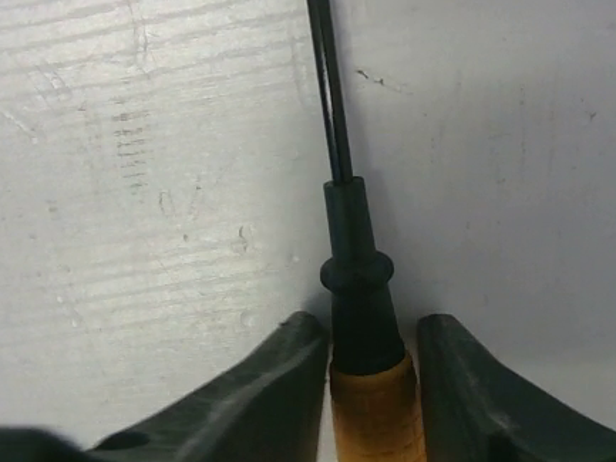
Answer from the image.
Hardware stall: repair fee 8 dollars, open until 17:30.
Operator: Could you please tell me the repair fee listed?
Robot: The repair fee is 8 dollars.
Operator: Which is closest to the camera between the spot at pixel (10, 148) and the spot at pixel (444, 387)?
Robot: The spot at pixel (444, 387), by the look of it.
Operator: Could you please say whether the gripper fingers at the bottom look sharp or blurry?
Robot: They look blurry.
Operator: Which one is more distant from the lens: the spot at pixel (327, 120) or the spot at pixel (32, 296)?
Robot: The spot at pixel (32, 296) is further away.
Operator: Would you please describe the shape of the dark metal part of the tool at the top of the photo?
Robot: It is a long, thin, straight rod.
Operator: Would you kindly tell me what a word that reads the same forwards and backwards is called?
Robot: A palindrome.
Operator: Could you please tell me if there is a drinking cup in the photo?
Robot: No, there isn't.
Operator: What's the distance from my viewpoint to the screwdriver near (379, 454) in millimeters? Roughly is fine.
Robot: The depth is 138 mm.
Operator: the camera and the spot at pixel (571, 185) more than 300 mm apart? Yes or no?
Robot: No.
